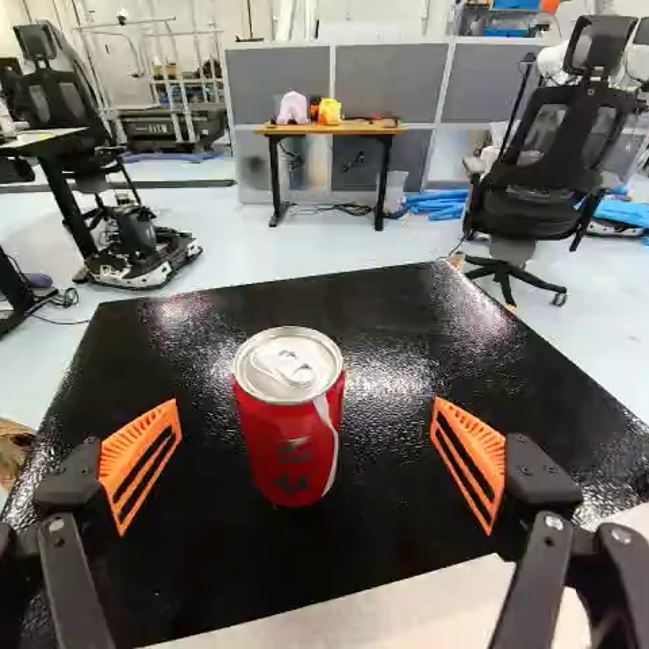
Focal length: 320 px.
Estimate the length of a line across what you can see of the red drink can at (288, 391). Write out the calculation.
Actual size ≈ 10.9 cm
Opposite edges: (288, 326), (288, 506)
Size in pixels = 506 - 326 = 180 px
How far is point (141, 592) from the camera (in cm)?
17.0
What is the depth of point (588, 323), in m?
1.620
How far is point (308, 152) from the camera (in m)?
2.691
